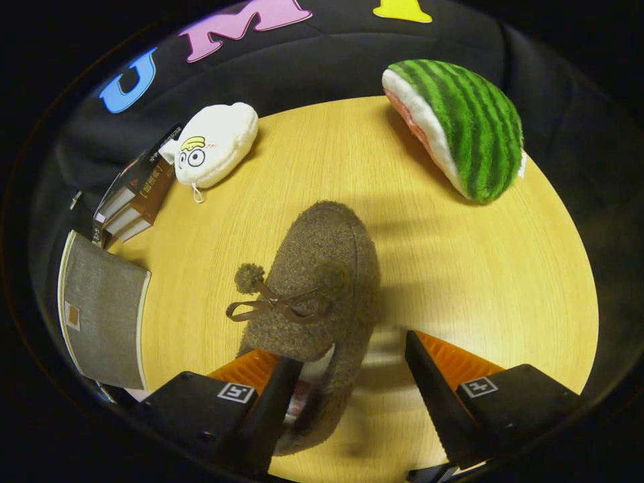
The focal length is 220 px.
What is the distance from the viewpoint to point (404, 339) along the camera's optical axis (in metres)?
0.147

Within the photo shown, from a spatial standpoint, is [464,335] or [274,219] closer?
[464,335]

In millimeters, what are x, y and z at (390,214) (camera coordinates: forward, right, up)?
(211, 67, 32)

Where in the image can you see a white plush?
(215, 145)

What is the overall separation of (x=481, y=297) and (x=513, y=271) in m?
0.045

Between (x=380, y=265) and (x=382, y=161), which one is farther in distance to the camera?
(x=382, y=161)

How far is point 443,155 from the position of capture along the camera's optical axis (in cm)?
17.5

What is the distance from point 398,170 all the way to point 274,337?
23.7 centimetres

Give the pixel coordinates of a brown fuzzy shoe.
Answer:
[322, 296]

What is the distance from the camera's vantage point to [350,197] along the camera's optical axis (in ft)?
0.784

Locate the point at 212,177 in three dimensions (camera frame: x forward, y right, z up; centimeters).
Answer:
(31.9, -18.5, 12.1)

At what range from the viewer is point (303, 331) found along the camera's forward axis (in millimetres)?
118

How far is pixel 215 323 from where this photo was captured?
210 millimetres

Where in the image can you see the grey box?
[104,311]

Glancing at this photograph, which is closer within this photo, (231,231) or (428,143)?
(428,143)

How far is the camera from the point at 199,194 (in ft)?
1.109

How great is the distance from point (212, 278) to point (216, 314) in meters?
0.051

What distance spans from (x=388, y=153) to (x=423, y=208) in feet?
0.378

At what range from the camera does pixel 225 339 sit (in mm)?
196

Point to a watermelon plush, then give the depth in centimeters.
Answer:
[462,123], 14.6 centimeters

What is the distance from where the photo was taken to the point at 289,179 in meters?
0.291
